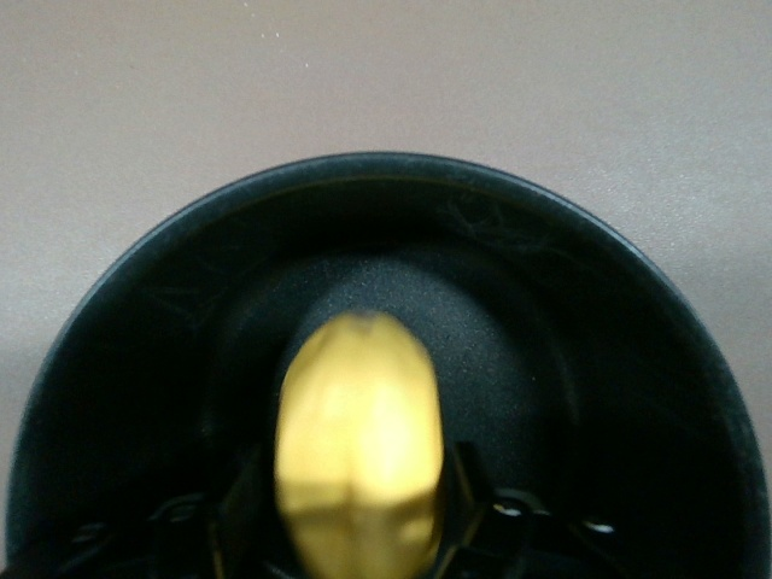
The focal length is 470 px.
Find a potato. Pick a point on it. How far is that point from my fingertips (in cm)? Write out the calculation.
Where the fingertips would meet: pixel (358, 461), depth ≈ 16.4 cm
Potato: pixel (356, 422), depth ≈ 12.7 cm
Forward = object depth - fingertip depth = 12.7 - 16.4 = -3.7 cm
Right of the fingertips ≈ 0.2 cm
Down from the fingertips ≈ -2.4 cm
Total distance = sqrt(forward^2 + right^2 + down^2) = sqrt((-3.7)^2 + 0.2^2 + (-2.4)^2) = 4.4 cm
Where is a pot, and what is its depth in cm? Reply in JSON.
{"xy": [555, 303], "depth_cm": 16.7}
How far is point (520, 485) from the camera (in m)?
0.180
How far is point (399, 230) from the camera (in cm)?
16.9
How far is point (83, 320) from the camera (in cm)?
10.1
